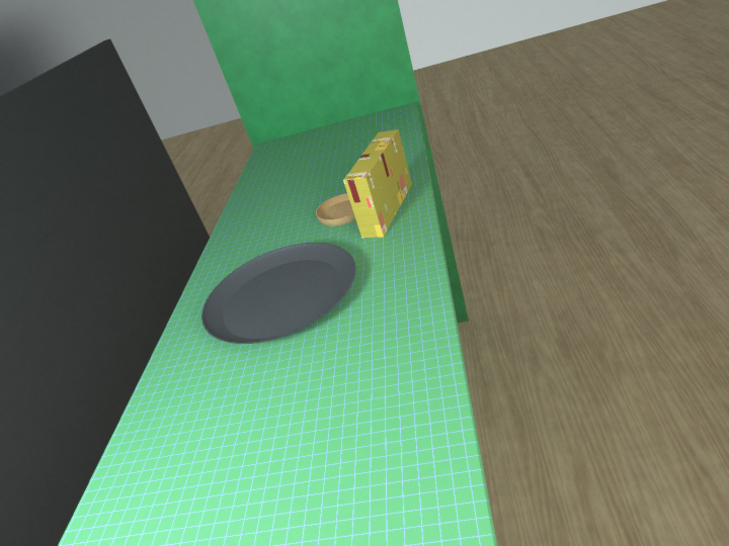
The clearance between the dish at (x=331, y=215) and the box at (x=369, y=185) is 1in.
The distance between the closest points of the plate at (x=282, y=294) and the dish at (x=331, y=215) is 4in.
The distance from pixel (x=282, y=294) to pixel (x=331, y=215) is 11in.
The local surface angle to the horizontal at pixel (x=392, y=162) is 90 deg.
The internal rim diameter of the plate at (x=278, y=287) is 11in.
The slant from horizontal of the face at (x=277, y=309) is 0 deg.
